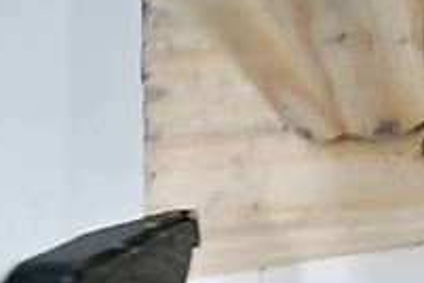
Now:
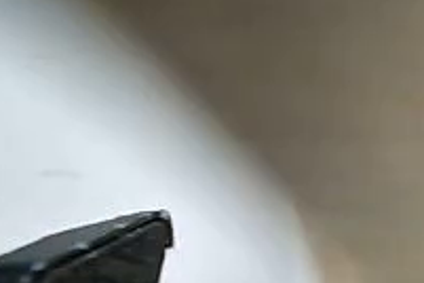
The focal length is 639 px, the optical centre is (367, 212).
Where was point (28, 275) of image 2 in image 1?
on the gripper
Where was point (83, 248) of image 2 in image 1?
on the gripper
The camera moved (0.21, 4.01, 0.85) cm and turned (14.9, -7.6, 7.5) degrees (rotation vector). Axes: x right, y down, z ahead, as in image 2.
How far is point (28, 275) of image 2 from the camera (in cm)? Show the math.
Same point in image 1: it moves with the camera, so can't triangulate
Depth by eye ≈ 6.8 cm
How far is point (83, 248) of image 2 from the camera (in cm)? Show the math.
Same point in image 1: it moves with the camera, so can't triangulate
Depth by eye ≈ 7.7 cm
